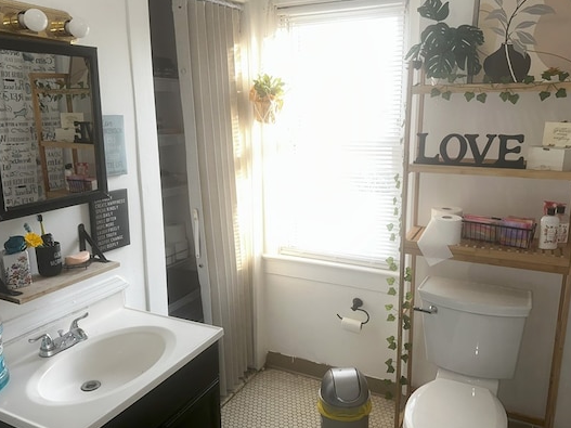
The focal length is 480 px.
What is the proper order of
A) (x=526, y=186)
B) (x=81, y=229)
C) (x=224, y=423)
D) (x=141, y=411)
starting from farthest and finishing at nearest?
(x=224, y=423) → (x=526, y=186) → (x=81, y=229) → (x=141, y=411)

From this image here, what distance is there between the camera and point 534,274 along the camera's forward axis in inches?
86.8

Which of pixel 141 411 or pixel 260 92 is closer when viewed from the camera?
pixel 141 411

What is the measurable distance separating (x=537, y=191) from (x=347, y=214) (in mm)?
960

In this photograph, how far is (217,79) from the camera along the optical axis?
7.83 feet

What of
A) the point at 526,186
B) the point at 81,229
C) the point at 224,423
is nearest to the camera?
the point at 81,229

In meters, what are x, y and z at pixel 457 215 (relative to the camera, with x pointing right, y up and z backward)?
(0.78, 0.00, -2.15)

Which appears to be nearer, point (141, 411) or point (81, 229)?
point (141, 411)

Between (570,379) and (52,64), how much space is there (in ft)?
8.25

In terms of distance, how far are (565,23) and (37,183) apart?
2.09 metres

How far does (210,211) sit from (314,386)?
1242 millimetres

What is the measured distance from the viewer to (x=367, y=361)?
275cm

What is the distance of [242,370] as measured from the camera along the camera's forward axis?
2.85m

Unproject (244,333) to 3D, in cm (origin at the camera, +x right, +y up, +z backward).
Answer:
(-24, -70, -284)

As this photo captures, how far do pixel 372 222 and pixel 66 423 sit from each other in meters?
1.78

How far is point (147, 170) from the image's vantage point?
2026mm

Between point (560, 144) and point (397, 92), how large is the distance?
0.83 m

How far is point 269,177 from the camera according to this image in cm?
280

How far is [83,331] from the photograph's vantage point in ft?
5.73

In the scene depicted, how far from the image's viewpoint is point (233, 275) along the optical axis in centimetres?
267

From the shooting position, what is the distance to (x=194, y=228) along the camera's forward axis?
2480mm

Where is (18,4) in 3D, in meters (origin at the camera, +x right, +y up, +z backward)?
(-0.78, 0.61, -1.43)

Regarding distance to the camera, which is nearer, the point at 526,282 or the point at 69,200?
the point at 69,200
